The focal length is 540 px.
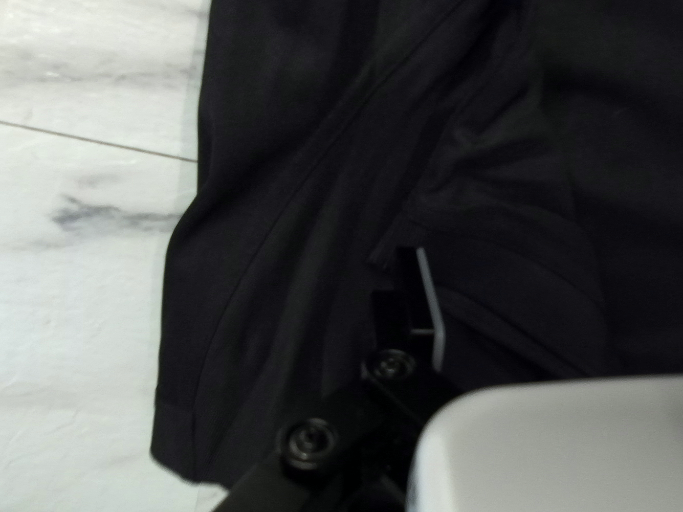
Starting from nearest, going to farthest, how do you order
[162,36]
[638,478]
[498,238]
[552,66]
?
[638,478] < [162,36] < [552,66] < [498,238]

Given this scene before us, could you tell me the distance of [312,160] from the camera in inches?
7.28

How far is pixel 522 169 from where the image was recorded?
203 mm

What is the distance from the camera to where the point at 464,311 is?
0.22 m

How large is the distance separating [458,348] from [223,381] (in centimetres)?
9.7

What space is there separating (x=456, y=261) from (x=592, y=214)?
0.06m

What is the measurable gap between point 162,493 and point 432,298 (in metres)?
0.20

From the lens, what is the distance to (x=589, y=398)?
0.08m

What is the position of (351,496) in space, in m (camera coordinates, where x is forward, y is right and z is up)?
(0.102, 0.002, -0.046)

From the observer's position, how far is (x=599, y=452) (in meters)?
0.07

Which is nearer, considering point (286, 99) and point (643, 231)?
point (286, 99)

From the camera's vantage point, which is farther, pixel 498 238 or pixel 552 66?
pixel 498 238

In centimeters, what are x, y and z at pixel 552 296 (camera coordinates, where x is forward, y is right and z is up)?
(22.5, 8.8, -1.7)

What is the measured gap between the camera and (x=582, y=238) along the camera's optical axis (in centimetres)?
22.0

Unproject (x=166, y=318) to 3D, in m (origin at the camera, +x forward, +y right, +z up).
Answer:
(0.202, -0.066, -0.024)

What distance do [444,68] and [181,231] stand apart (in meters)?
0.10

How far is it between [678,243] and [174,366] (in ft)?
0.72

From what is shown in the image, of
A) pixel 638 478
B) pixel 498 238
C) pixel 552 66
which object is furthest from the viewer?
pixel 498 238

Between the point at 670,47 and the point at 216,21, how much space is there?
0.513 feet

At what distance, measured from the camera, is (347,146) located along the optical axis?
0.612 ft

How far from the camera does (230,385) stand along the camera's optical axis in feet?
0.67

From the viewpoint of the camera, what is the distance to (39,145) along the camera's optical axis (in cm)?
17.8
